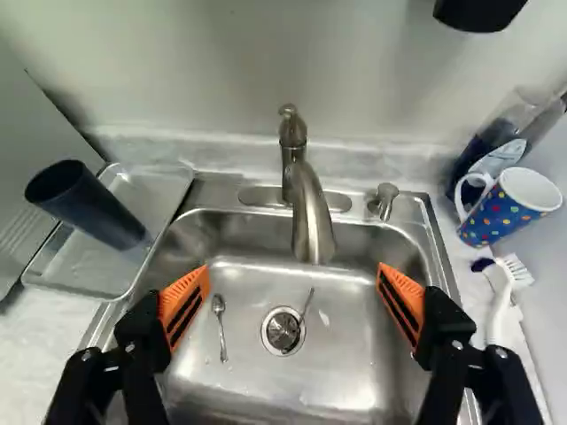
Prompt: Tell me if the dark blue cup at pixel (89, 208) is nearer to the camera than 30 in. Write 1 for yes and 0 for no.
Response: 1

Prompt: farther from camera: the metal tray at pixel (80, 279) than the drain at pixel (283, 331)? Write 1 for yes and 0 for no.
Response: 0

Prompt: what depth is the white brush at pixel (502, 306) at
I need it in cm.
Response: 33.6 cm.

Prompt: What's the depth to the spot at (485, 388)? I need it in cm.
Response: I'd estimate 10.1 cm.

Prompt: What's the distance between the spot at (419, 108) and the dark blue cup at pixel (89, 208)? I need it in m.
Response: They're about 0.584 m apart.

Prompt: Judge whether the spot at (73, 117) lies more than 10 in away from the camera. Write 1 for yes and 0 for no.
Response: 1

